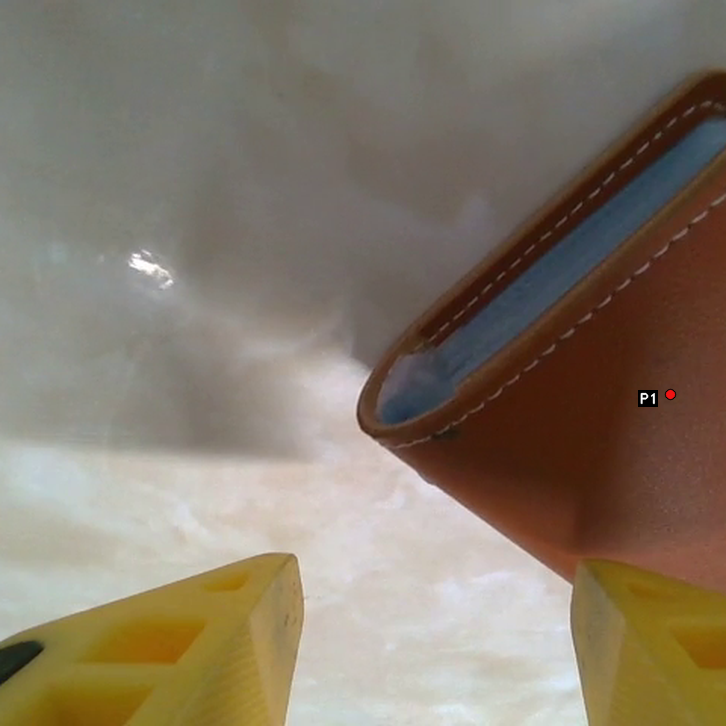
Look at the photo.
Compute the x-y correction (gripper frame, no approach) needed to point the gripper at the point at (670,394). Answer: 3 centimeters to the right, 3 centimeters up
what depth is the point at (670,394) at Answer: 8 centimeters
